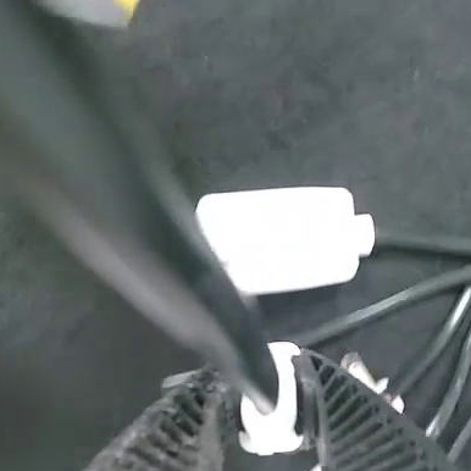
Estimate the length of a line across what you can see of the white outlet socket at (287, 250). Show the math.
Real size ~ 3.3 cm
Endpoints: (283, 188), (291, 291)
Size in pixels = sqrt((291 - 283)**2 + (291 - 188)**2) = 103 px
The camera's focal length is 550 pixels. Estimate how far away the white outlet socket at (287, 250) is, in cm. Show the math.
Distance from the camera = focal length * real size / size in pixels = 550 * 3.3 / 103 = 17.6 cm
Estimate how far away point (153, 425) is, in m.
0.099
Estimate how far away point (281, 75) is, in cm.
19.3
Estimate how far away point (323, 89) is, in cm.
19.5
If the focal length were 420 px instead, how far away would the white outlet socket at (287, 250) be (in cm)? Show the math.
Distance from the camera = focal length * real size / size in pixels = 420 * 3.3 / 103 = 13.5 cm
